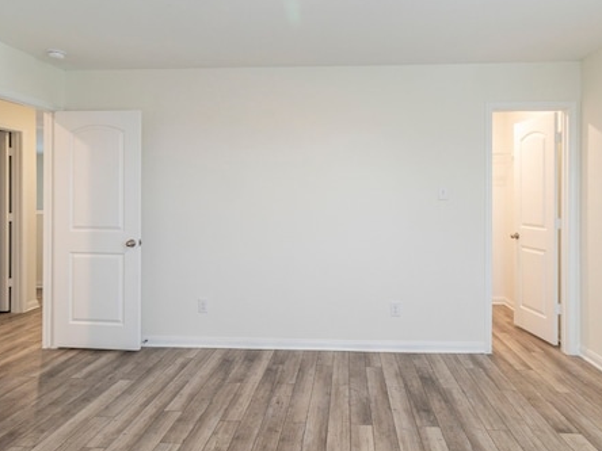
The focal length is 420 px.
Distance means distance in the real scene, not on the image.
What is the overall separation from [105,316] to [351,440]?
244 centimetres

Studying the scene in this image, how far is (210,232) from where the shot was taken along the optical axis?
12.1 ft

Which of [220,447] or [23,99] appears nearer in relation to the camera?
[220,447]

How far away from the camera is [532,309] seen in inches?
153

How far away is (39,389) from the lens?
2.88 metres

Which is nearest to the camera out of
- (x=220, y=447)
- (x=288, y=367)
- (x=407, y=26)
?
(x=220, y=447)

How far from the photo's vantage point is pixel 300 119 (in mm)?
3573

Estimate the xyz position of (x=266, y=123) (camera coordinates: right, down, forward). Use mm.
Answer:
(-295, -884, 3604)

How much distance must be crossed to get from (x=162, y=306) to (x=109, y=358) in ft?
1.85

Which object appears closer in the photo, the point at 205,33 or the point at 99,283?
the point at 205,33

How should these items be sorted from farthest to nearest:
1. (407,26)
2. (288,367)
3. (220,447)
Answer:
(288,367), (407,26), (220,447)

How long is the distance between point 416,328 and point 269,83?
2461 mm

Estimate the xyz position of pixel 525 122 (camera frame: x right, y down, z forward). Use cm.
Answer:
(220, -101, 398)

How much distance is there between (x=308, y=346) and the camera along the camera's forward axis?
360 cm

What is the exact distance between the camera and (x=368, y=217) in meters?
3.54

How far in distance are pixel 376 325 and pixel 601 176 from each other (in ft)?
6.92

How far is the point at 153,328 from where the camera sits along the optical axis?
12.3 ft

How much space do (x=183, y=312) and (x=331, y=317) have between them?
130 cm

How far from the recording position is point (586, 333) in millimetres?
3298

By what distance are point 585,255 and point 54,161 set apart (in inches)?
177

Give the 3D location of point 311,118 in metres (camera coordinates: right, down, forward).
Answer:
(0.09, -0.92, 3.56)

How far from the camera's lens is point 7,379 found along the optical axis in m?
3.05
